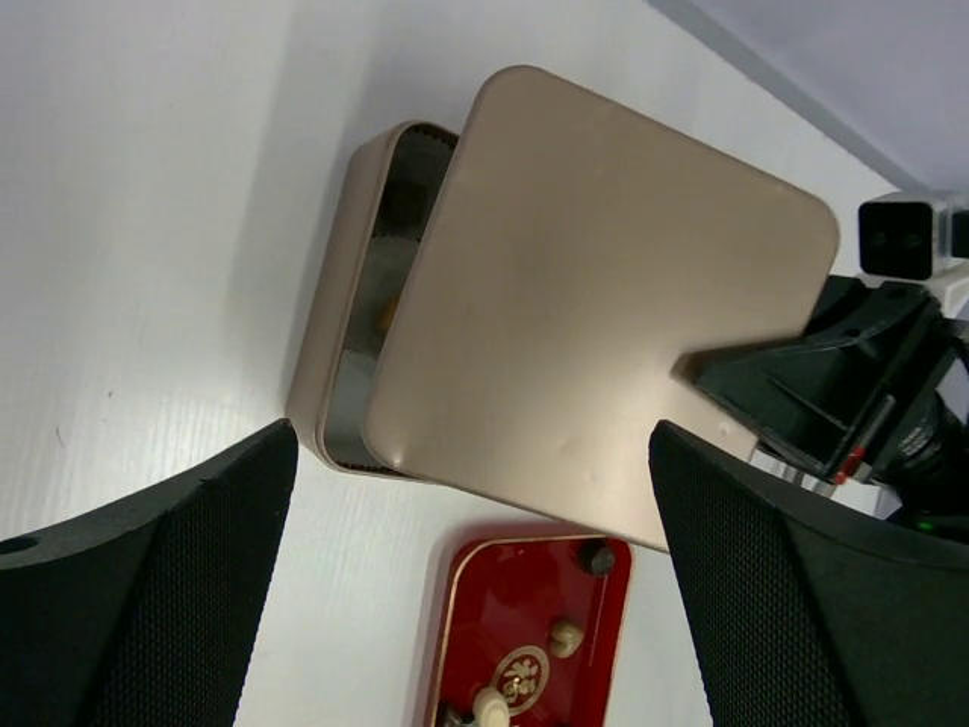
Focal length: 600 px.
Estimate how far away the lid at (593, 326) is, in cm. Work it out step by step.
True size ≈ 18.2 cm
Edges: (520, 506), (674, 130)
Size in the image = √((674 − 520)² + (506 − 130)²) = 406 px
Distance from the camera = focal length × true size / size in the image = 600 × 18.2 / 406 = 26.9 cm
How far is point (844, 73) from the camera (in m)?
0.52
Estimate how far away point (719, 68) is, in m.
0.50
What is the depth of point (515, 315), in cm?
25.6
